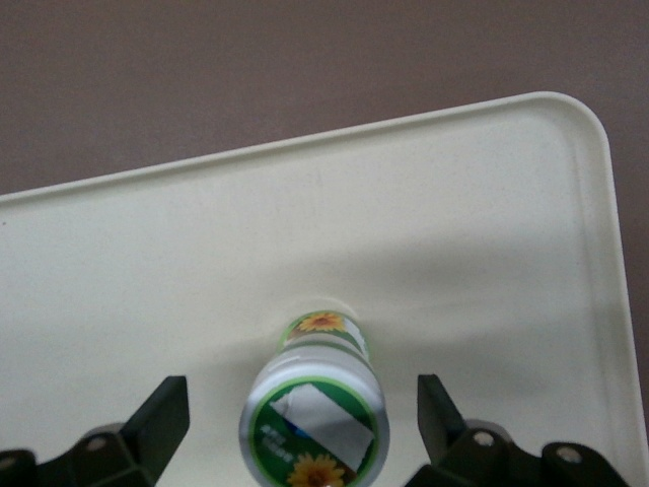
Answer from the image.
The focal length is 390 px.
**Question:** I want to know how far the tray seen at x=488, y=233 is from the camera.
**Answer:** roughly 0.22 meters

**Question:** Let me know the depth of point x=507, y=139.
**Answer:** roughly 0.21 meters

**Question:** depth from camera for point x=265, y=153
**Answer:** roughly 0.21 meters

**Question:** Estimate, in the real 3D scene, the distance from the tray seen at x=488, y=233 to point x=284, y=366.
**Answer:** roughly 0.14 meters

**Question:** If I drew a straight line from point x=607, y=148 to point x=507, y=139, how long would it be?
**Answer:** roughly 0.05 meters

